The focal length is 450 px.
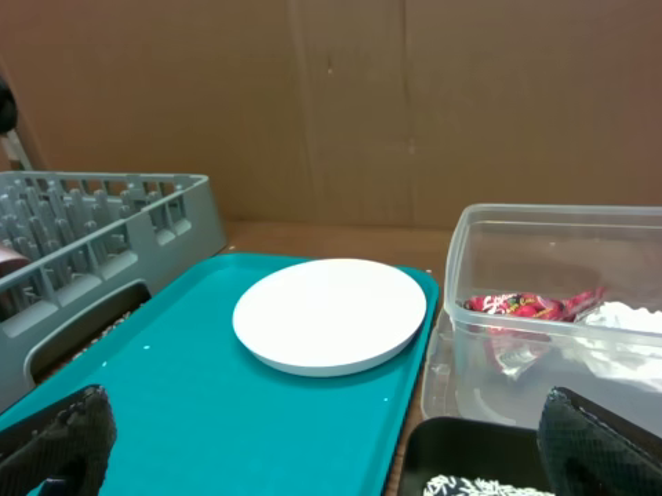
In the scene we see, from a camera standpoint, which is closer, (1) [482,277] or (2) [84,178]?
(1) [482,277]

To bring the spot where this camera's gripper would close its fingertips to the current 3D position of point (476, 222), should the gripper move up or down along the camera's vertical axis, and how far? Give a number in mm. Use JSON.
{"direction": "up", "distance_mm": 58}

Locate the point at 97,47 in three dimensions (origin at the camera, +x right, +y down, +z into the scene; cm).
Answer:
(-37.2, -32.0, 70.1)

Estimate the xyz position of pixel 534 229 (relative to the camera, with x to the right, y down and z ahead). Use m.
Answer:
(0.183, -0.017, 0.403)

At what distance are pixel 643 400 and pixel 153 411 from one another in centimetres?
33.8

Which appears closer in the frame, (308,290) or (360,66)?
(308,290)

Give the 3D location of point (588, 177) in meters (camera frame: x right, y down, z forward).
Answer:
(0.306, -0.085, 0.533)

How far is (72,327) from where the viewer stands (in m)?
0.44

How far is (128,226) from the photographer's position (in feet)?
1.62

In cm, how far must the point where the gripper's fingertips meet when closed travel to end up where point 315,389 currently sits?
27.9

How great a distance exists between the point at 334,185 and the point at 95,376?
1.301 ft

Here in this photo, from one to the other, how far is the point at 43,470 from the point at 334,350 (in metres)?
0.33

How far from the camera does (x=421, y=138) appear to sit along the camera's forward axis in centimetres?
58.3

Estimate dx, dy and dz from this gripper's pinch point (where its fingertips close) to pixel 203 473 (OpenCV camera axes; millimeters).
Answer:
(-85, 118, 206)

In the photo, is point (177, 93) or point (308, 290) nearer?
point (308, 290)

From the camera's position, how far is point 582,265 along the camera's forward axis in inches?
16.01

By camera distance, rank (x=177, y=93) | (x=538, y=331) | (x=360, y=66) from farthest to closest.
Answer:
(x=177, y=93) → (x=360, y=66) → (x=538, y=331)

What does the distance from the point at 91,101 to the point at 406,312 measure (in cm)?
66.5

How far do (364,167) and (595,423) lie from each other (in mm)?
569

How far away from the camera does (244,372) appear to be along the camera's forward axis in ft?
1.27

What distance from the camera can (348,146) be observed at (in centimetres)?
62.2

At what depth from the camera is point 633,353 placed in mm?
236

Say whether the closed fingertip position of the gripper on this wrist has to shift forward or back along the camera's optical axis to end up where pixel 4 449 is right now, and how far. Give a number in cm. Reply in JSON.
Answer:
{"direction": "back", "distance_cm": 3.0}

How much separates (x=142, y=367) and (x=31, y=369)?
10.1 cm

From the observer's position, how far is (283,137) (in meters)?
0.65

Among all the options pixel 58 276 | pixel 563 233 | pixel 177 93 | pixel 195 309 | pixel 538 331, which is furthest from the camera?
pixel 177 93

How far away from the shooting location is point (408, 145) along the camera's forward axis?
0.59 metres
